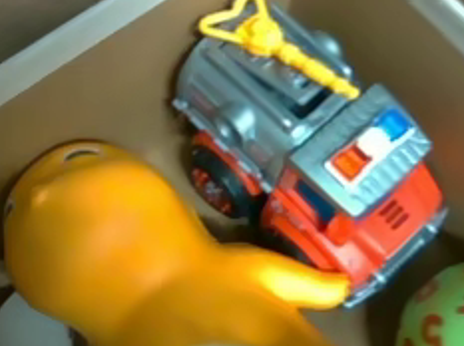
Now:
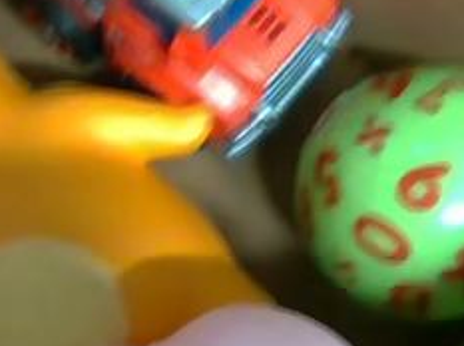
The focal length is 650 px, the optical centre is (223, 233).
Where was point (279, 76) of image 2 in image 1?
[395, 254]
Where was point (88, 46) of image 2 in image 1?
[246, 209]
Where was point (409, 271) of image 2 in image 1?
out of view
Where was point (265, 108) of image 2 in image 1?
[378, 276]
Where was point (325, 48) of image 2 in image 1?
[425, 236]
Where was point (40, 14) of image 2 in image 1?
[212, 179]
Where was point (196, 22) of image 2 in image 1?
[353, 212]
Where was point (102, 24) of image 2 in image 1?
[267, 198]
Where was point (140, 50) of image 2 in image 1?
[295, 222]
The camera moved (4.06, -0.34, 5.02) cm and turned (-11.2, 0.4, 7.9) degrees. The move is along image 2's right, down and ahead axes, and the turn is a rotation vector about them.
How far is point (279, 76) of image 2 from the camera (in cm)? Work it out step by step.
Match in image 1: (395, 254)
Lens distortion: small
Corrected for the turn = (395, 254) rotated by (11.2, -0.4, -7.9) degrees = (385, 102)
Parallax in x = 385 - 279 = 106 px
Pixels from centre = 385 - 223 = 162 px
Depth = (focal length · move right - pixels from centre · move ahead) / parallax = (650 · 4.06 - 162 · 5.02) / 106 = (2639 - 813.24) / 106 = 1825.76 / 106 = 17.2 cm
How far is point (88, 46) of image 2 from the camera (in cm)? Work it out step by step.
Match in image 1: (246, 209)
Lens distortion: small
Corrected for the turn = (246, 209) rotated by (11.2, -0.4, -7.9) degrees = (229, 77)
Parallax in x = 229 - 88 = 141 px
Pixels from centre = 229 - 223 = 6 px
Depth = (focal length · move right - pixels from centre · move ahead) / parallax = (650 · 4.06 - 6 · 5.02) / 141 = (2639 - 30.12) / 141 = 2608.88 / 141 = 18.5 cm
